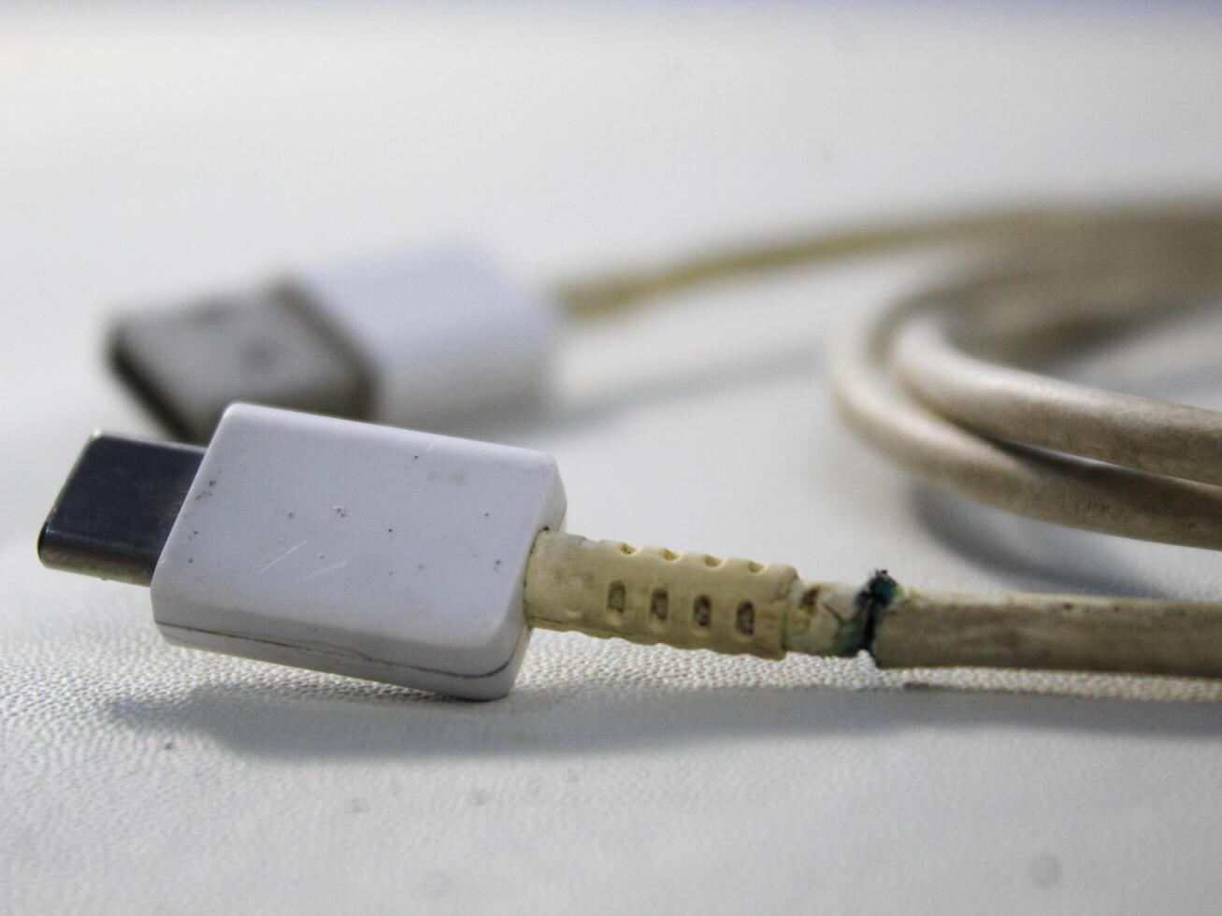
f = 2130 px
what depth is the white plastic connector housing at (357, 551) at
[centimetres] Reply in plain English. Close to 11 cm.
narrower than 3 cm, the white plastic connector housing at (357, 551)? Yes
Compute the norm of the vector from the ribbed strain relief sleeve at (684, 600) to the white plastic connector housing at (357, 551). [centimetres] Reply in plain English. roughly 2 cm
